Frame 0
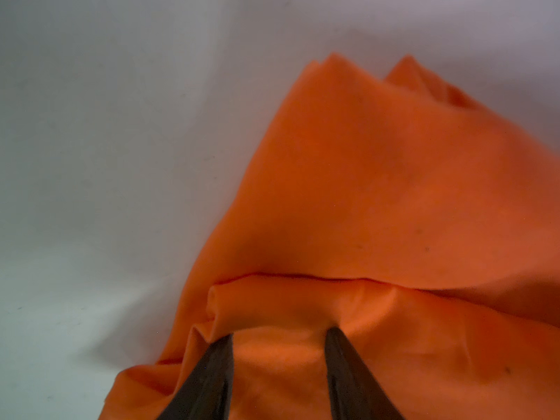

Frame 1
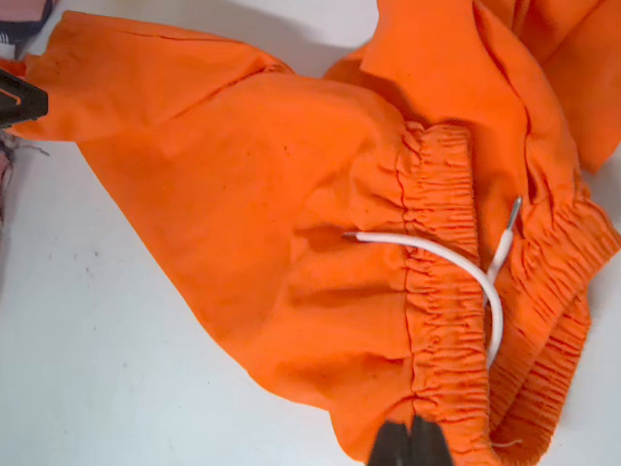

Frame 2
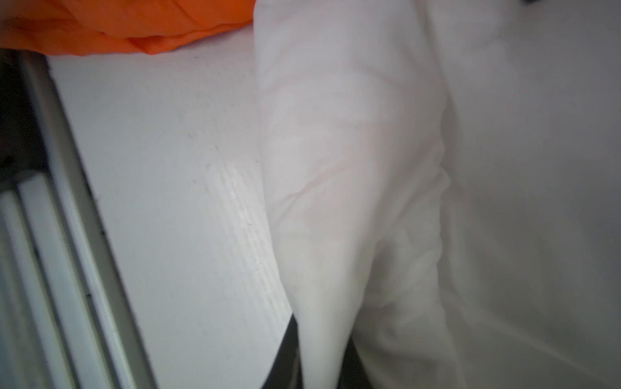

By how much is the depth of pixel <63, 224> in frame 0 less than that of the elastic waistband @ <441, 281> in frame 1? 15.8 centimeters
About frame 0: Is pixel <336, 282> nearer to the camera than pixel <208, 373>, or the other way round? pixel <208, 373>
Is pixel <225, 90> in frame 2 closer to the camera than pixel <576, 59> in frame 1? yes
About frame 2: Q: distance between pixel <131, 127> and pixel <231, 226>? 9.5 centimeters
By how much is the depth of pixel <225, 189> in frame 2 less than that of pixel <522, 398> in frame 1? 10.6 centimeters
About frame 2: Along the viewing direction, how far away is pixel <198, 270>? 14.2 centimeters
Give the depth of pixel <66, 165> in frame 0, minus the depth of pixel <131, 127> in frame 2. -7.0 centimeters
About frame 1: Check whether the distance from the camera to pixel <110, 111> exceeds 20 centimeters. yes
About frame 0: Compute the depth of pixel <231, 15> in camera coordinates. 6.4 centimeters
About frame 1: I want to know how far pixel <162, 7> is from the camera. 48.0 centimeters
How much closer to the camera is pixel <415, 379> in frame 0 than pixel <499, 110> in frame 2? 2.2 centimeters
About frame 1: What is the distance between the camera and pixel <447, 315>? 24.1 centimeters
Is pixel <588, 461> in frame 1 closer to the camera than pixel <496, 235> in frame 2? no
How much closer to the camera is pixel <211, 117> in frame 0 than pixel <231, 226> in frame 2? 6.6 centimeters
